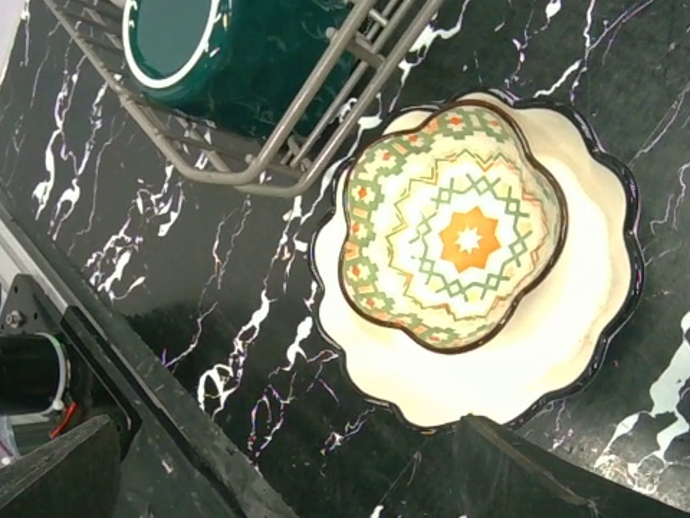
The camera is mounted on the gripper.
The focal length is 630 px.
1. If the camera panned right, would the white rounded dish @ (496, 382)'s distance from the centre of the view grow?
no
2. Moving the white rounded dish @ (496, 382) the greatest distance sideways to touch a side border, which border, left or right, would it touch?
left
